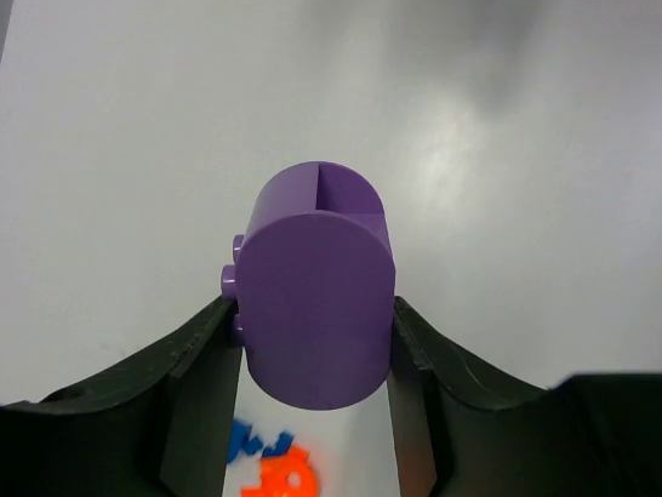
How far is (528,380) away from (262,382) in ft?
0.90

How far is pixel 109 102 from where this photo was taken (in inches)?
17.45

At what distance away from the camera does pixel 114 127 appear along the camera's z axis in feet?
1.45

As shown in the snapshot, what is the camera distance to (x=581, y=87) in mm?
338

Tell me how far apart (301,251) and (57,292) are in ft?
1.42

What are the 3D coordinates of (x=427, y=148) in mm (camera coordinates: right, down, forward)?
(75, -77, 367)

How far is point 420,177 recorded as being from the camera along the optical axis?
0.37 m

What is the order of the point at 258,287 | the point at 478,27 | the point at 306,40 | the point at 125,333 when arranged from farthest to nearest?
the point at 125,333 > the point at 306,40 > the point at 478,27 > the point at 258,287

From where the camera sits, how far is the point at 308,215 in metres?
0.11

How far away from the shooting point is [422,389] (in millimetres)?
82

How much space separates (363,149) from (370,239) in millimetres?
281

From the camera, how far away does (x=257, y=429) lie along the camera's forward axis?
0.40 metres

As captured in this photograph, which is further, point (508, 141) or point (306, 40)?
point (306, 40)

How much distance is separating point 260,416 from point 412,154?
0.25 metres

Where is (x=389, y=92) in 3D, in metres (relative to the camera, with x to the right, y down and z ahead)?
(0.047, -0.123, 0.374)

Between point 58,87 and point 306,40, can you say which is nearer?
point 306,40

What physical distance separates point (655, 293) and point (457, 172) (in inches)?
6.32

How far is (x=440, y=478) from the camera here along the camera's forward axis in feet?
0.23

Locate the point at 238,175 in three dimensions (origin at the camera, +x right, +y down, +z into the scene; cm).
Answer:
(-7.9, -6.3, 40.8)

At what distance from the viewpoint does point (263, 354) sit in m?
0.13

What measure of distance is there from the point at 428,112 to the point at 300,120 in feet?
0.34

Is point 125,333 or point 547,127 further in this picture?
point 125,333

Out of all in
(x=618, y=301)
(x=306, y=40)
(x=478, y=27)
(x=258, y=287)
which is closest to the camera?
(x=258, y=287)
